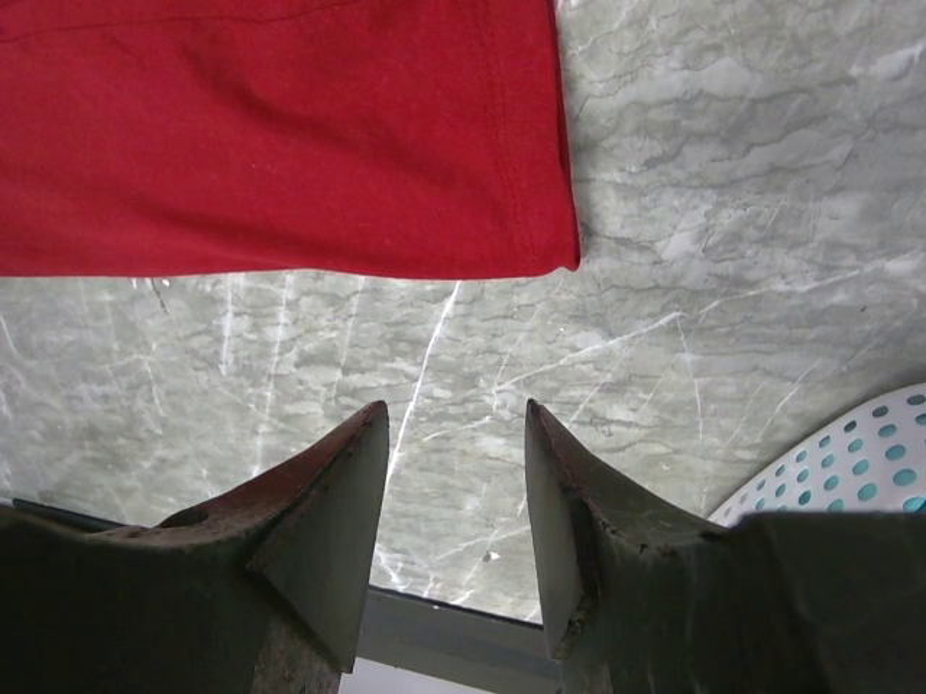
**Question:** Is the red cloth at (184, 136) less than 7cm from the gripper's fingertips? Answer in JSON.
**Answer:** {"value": false}

